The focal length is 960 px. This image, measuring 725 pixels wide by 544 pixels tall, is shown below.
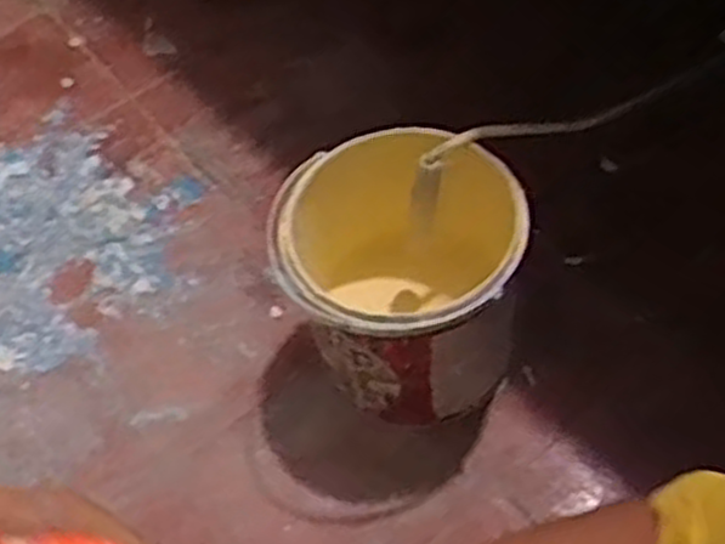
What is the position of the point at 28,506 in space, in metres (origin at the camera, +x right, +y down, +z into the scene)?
(-0.092, 0.065, 0.269)

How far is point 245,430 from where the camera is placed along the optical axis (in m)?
0.830

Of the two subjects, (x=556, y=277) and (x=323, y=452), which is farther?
(x=556, y=277)

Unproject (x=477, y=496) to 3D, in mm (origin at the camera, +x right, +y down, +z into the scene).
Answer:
(93, 181, 776)

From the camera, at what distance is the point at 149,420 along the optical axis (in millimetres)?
851

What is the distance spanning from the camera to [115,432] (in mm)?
845

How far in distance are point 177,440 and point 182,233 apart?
0.212 meters

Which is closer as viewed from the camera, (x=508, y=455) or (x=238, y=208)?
(x=508, y=455)

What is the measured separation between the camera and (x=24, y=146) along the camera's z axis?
1.024 m

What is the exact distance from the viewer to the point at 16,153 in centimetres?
101.9

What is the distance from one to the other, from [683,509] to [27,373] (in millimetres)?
650

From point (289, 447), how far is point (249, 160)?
0.312 metres

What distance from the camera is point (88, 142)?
1.022m

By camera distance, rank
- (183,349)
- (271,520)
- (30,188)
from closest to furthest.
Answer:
(271,520), (183,349), (30,188)

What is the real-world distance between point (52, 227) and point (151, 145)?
0.134 meters

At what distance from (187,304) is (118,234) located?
0.109 meters

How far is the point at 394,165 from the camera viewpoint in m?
0.785

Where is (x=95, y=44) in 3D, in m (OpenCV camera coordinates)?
(-0.302, -0.258, 1.104)

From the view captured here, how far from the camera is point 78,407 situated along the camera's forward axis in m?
0.857

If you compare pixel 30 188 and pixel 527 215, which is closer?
pixel 527 215

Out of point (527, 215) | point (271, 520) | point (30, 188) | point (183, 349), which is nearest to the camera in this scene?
point (527, 215)

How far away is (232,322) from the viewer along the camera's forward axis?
0.884m

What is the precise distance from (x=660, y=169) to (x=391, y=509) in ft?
1.459
